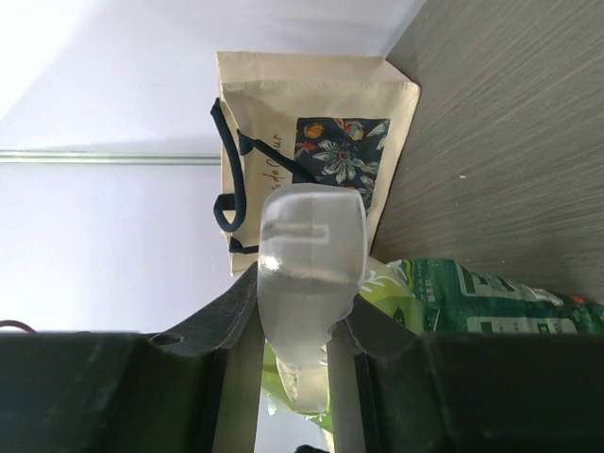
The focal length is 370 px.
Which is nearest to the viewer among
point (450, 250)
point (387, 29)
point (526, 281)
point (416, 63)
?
point (526, 281)

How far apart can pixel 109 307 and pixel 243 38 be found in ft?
2.636

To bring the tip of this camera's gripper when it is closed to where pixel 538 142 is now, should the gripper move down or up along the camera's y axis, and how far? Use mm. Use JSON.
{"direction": "up", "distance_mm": 88}

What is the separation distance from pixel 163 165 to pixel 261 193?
63.3 centimetres

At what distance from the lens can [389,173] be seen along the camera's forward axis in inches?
22.47

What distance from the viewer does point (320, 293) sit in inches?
3.67

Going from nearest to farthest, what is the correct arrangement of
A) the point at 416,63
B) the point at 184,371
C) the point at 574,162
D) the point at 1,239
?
the point at 184,371 < the point at 574,162 < the point at 416,63 < the point at 1,239

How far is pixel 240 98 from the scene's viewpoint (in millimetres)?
454

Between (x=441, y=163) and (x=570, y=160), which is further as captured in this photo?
(x=441, y=163)

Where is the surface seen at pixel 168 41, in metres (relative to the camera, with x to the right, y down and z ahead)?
(-0.216, -0.296, 0.586)

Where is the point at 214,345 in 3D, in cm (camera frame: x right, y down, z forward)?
(-1.6, 2.2, 6.7)

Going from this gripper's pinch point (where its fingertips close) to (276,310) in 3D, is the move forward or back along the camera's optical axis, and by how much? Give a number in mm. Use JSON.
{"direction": "back", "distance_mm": 49}

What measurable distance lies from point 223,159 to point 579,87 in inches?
18.78

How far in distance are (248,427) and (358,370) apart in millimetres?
48

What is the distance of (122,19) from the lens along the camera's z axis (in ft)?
1.748

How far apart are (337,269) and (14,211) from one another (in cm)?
120.3

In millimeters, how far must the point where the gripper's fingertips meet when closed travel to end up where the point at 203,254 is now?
977

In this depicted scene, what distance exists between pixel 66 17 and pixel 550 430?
691mm

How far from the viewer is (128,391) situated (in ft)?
0.117

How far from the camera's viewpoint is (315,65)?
513 mm

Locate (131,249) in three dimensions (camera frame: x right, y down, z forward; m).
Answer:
(-0.487, 0.066, 1.044)

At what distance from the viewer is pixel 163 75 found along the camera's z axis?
2.223 feet

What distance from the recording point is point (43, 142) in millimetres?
949

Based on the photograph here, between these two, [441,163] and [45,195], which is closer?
[441,163]

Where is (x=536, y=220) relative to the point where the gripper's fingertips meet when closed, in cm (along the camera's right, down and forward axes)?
(20.0, -2.3, 16.1)

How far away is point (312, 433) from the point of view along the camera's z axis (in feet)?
3.510
